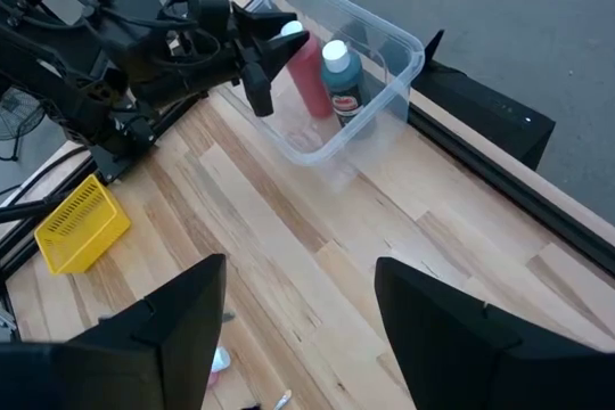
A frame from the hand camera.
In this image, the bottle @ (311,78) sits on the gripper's right.
